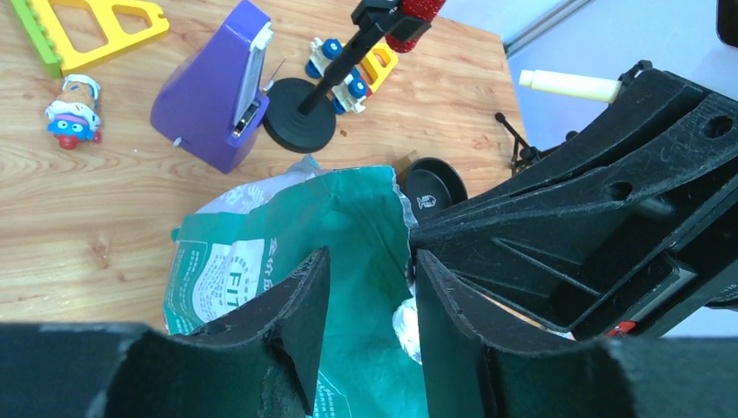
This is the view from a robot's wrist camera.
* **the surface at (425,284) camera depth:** 4.6 inches
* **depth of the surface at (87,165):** 15.2 inches
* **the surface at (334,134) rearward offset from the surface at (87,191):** 7.1 inches
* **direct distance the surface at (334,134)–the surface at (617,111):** 17.7 inches
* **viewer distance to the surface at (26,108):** 14.5 inches
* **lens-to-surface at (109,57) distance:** 16.1 inches
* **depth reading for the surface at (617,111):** 5.7 inches
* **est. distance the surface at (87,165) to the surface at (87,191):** 1.1 inches
